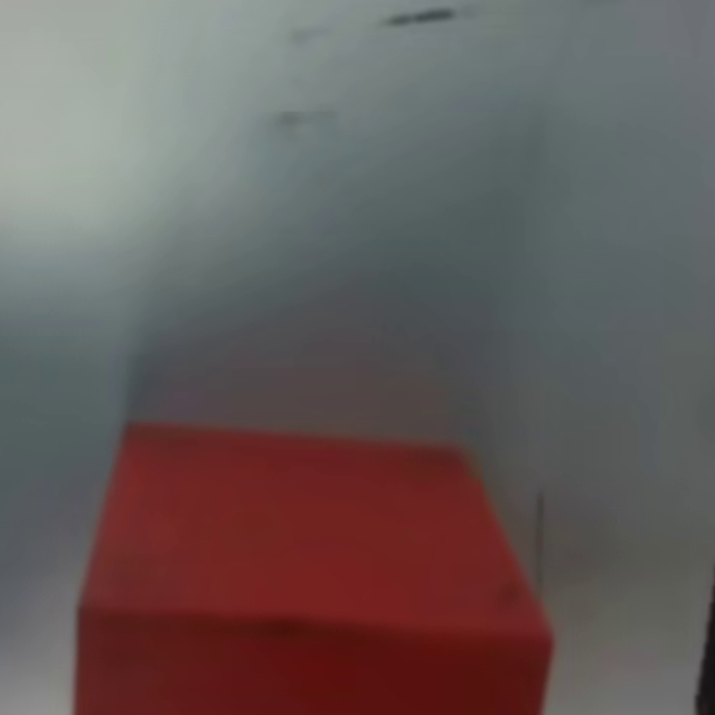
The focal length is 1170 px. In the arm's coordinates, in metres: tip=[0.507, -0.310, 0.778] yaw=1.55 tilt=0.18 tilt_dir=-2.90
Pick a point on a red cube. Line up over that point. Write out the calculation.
Red cube: pixel (309, 602)
Going straight down, the gripper lands at: (259, 617)
Error right in the image ≈ 0.004 m
Error up in the image ≈ 0.010 m
Image right, in the arm's axes = (cos(yaw), sin(yaw)) = (cos(1.55), sin(1.55)) = (0.021, 1.000)
Image up, in the arm's axes = (-sin(yaw), cos(yaw)) = (-1.000, 0.021)
Move = error right × image right + error up × image up = 0.004 × (0.021, 1.000) + 0.010 × (-1.000, 0.021) = (-0.010, 0.004) m
Target = tip + move = (0.507, -0.310) + (-0.010, 0.004) = (0.497, -0.306) m
Distance to move = √((-0.010)² + 0.004²) = 0.011 m
Lined up to begin with (within 0.02 m)? 0.011 < 0.02, so yes
